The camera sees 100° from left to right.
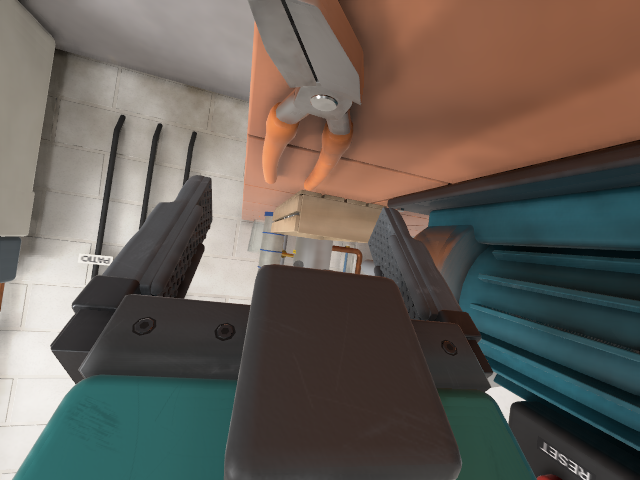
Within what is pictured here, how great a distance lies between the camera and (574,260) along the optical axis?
0.567 ft

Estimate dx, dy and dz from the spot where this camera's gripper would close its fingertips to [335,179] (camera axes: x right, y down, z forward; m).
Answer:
(0.030, -0.050, 0.136)

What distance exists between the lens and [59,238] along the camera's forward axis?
3.830 ft

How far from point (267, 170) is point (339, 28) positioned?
16.8 centimetres

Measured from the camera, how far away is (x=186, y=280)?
0.374 ft

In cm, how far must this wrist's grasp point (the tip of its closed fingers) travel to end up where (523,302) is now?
17.2

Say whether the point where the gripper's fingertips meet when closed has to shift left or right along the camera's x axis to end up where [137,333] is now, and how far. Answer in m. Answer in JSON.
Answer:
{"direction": "left", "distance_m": 0.028}

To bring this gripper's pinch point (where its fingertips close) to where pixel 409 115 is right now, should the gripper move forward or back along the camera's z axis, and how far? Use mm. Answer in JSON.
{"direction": "back", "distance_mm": 18}

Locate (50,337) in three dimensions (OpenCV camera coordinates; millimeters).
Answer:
(-1164, 421, 1165)

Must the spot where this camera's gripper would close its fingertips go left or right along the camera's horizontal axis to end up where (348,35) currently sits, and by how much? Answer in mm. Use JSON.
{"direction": "right", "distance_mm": 21}

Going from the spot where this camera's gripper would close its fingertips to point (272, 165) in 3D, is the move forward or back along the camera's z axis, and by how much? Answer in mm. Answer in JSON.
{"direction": "forward", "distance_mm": 60}

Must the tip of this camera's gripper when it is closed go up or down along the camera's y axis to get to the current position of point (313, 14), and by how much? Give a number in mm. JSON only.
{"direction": "up", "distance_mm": 43}

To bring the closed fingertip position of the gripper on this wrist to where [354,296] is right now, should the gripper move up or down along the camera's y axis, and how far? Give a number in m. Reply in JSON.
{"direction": "down", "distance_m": 0.027}

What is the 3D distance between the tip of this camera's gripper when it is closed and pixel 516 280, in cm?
16.5

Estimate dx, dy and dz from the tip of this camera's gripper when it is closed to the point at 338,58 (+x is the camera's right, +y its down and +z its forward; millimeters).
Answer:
(19, -41, -72)

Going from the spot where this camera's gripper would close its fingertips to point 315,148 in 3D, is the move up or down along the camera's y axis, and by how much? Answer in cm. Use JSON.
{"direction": "up", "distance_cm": 5.5}

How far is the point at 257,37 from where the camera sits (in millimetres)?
99

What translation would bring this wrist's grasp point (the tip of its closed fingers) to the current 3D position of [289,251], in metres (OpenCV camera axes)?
(-0.151, 0.077, 1.294)
